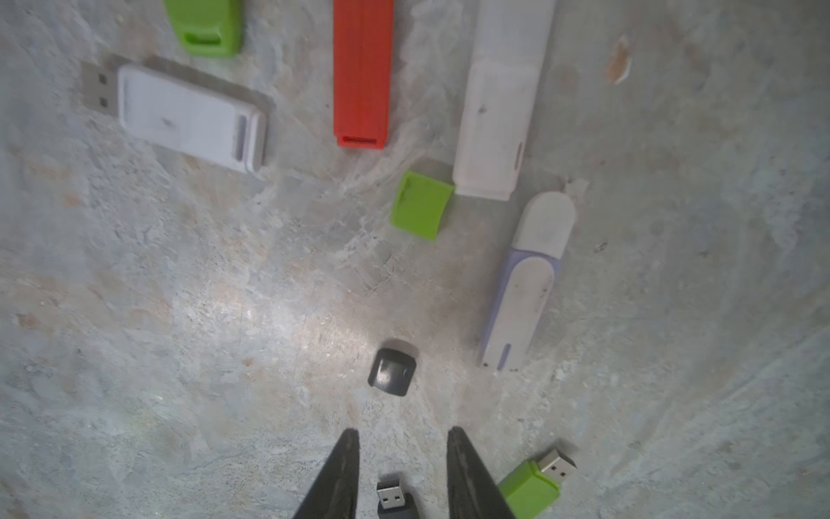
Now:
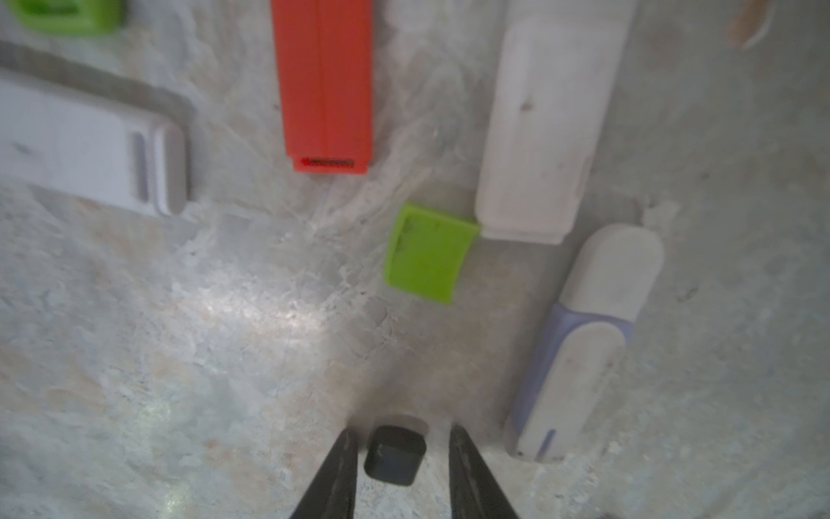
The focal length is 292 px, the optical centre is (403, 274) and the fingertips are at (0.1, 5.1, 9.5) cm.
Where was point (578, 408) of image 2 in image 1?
[525, 325]
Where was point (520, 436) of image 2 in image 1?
[485, 349]
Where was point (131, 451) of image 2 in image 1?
[184, 367]
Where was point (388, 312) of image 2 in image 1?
[392, 252]
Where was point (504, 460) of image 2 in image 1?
[476, 384]
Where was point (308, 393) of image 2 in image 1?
[328, 318]
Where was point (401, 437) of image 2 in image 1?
[398, 355]
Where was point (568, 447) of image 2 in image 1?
[524, 372]
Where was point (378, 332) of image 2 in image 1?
[384, 268]
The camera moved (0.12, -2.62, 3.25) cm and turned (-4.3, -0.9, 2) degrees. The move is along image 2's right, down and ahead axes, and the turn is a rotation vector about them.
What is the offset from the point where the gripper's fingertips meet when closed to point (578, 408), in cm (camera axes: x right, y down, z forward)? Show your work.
Match in image 1: (525, 325)
Lens distortion: small
Corrected for the turn = (525, 325) rotated by (4.3, 0.9, -2) degrees = (531, 299)
Parallax in y = 299 − 408 = -109 px
Pixels from centre = 299 − 274 = 25 px
Depth = (focal length × move down − pixels from centre × move ahead) / parallax = (292 × (-2.62) − 25 × 3.25) / (-109) = (-765.04 − 81.25) / (-109) = -846.29 / (-109) = 7.8 cm
Right of the camera ≈ 4.7 cm
Down from the camera ≈ 3.3 cm
Offset = (right, down, depth) − fingertips = (4.7, 3.3, 7.8) − (0.1, 5.1, 9.5) = (4.6, -1.8, -1.7) cm
Between the fingers? no
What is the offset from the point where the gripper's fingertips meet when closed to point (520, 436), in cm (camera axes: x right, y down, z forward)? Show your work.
Match in image 1: (485, 349)
Lens distortion: small
Corrected for the turn = (485, 349) rotated by (4.3, 0.9, -2) degrees = (491, 323)
Parallax in y = 323 − 436 = -113 px
Pixels from centre = 323 − 274 = 49 px
Depth = (focal length × move down − pixels from centre × move ahead) / parallax = (292 × (-2.62) − 49 × 3.25) / (-113) = (-765.04 − 159.25) / (-113) = -924.29 / (-113) = 8.2 cm
Right of the camera ≈ 3.3 cm
Down from the camera ≈ 4.2 cm
Offset = (right, down, depth) − fingertips = (3.3, 4.2, 8.2) − (0.1, 5.1, 9.5) = (3.2, -0.9, -1.3) cm
Between the fingers? maybe
